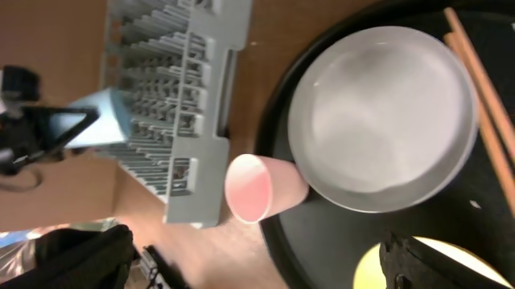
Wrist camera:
Q: What is the distance between the camera and the black tray at (320, 236)? Roughly is fine.
A: 32 cm
Q: Judging by the image, how wide do you think the grey plate at (383, 117) is? Roughly is fine.
A: 18 cm
